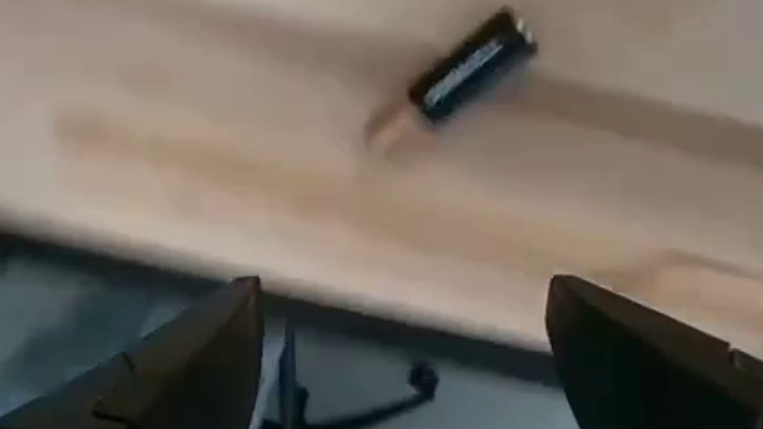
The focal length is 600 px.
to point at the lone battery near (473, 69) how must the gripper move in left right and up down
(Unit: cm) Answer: right 1.8, up 3.4
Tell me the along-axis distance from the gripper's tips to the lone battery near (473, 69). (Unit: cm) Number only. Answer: 6.1
